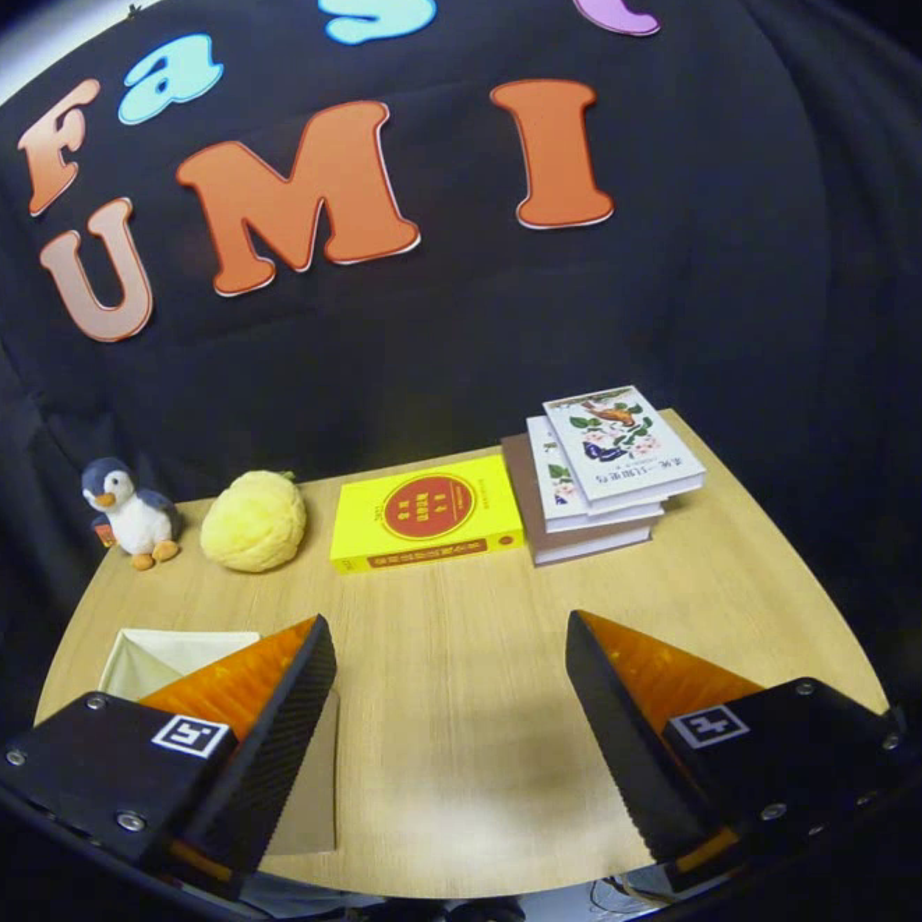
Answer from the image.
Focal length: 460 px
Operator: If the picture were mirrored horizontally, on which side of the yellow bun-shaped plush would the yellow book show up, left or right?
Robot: Left
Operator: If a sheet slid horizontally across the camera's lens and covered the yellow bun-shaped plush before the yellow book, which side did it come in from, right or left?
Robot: Left
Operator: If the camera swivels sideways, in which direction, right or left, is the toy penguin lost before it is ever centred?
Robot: Right
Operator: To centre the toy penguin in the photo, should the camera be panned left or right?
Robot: Left
